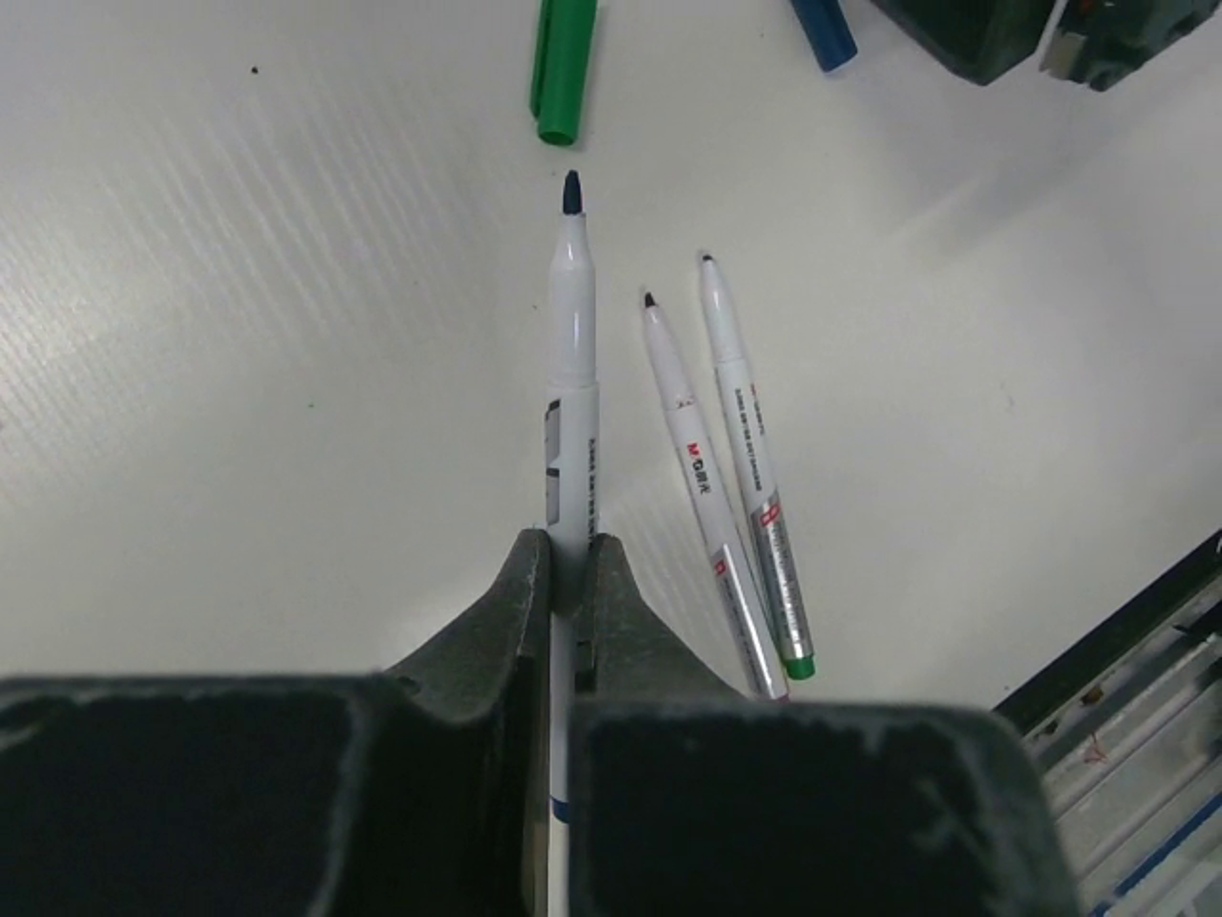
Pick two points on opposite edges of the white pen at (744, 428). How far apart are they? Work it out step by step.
Actual size ~ 13.1 cm
Edges: (706, 254), (801, 679)
Size in the image = sqrt((801 - 706)**2 + (679 - 254)**2) = 435 px
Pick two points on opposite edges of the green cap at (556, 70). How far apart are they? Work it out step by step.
Actual size ~ 1.3 cm
Edges: (535, 68), (584, 73)
Size in the image = sqrt((584 - 535)**2 + (73 - 68)**2) = 49 px
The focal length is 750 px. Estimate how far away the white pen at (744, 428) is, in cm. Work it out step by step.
Distance from the camera = focal length * actual size / size in the image = 750 * 13.1 / 435 = 22.6 cm
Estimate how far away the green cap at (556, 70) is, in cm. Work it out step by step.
Distance from the camera = focal length * actual size / size in the image = 750 * 1.3 / 49 = 19.9 cm
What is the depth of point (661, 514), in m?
0.218
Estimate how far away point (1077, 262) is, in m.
0.265
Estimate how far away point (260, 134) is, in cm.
18.1
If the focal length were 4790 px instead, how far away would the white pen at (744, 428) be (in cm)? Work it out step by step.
Distance from the camera = focal length * actual size / size in the image = 4790 * 13.1 / 435 = 144.3 cm
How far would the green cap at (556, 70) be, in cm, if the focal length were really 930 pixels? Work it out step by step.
Distance from the camera = focal length * actual size / size in the image = 930 * 1.3 / 49 = 24.7 cm
